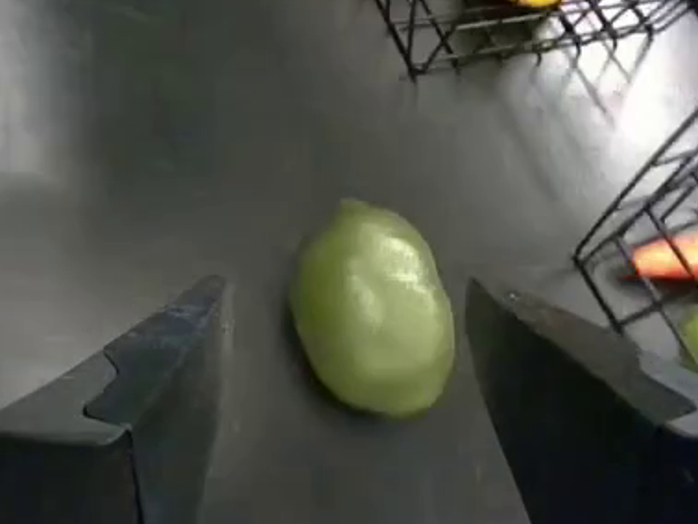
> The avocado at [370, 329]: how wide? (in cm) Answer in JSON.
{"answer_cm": 5.4}
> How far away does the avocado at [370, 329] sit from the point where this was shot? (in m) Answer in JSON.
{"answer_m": 0.197}
